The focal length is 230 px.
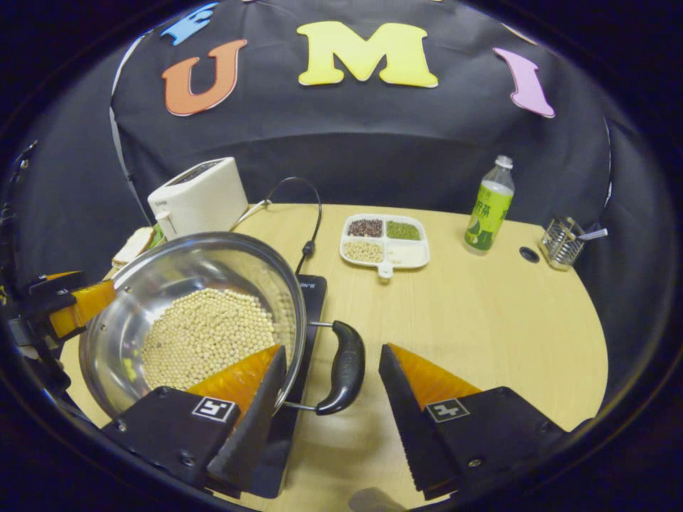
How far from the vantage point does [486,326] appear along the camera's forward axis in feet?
0.89

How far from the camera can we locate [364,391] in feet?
0.71

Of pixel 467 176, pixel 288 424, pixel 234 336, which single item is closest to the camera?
pixel 288 424

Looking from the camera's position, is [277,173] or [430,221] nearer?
[430,221]

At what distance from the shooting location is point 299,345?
13.7 cm

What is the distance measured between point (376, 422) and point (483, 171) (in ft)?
2.23

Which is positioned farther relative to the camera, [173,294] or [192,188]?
[192,188]

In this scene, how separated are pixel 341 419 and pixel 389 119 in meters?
0.66

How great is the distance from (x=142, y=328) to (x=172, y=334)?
0.190ft

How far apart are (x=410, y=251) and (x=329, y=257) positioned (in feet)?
0.47

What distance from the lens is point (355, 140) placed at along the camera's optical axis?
0.51 m

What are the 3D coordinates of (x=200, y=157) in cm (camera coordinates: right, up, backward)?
(-42.0, 34.4, -53.5)

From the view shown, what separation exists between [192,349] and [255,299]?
0.333ft

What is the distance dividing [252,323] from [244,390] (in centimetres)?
14.8

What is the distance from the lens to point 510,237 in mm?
437

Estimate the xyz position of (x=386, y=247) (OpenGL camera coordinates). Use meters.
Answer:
(0.080, 0.017, -0.399)

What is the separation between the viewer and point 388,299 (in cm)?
32.6

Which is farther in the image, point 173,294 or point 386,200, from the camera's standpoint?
point 386,200

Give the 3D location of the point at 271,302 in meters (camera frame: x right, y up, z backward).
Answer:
(-0.073, -0.055, -0.226)

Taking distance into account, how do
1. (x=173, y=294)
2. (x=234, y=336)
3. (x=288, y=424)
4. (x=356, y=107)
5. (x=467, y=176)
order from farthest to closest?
(x=467, y=176) → (x=356, y=107) → (x=173, y=294) → (x=234, y=336) → (x=288, y=424)

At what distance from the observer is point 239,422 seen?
0.06 meters

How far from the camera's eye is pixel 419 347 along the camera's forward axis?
261 mm

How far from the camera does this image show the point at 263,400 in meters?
0.08
